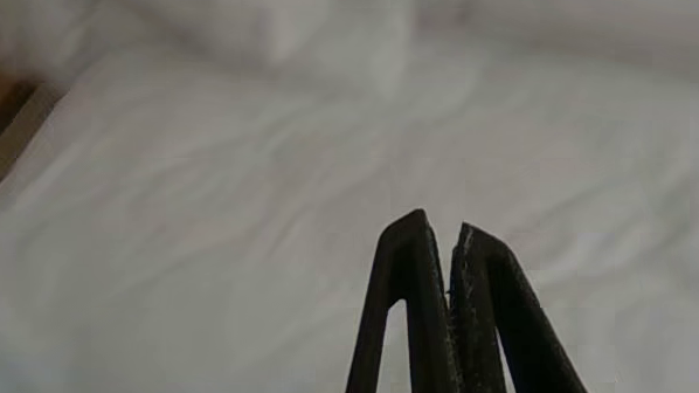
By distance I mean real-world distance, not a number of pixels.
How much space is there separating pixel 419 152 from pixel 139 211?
0.217 metres

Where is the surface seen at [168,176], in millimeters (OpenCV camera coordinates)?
(-141, -14, 607)

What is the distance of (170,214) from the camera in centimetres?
57.7

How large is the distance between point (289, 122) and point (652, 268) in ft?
1.020

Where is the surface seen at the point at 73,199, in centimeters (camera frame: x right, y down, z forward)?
(-21.6, 0.4, 60.8)

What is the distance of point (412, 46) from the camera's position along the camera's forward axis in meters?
0.667

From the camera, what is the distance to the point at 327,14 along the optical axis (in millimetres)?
659

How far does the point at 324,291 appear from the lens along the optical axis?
19.80 inches

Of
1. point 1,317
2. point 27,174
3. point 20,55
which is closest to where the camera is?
point 1,317

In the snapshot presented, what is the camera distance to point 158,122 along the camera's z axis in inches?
25.87

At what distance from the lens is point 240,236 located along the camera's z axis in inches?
21.66

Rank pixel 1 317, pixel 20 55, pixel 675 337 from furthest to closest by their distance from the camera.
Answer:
pixel 20 55, pixel 1 317, pixel 675 337

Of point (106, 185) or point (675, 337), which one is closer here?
point (675, 337)

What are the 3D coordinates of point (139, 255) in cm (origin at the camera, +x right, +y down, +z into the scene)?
(-15.1, 4.4, 55.2)

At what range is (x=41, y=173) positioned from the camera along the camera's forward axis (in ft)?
2.094

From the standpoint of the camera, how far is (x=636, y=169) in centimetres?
54.3

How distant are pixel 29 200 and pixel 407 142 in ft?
0.993

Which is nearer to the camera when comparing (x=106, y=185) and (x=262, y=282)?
(x=262, y=282)

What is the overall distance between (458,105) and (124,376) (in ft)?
1.082

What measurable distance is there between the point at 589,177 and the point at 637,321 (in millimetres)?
130

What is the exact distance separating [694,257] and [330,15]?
0.355 m

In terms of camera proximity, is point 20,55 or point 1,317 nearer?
point 1,317

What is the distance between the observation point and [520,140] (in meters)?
0.580
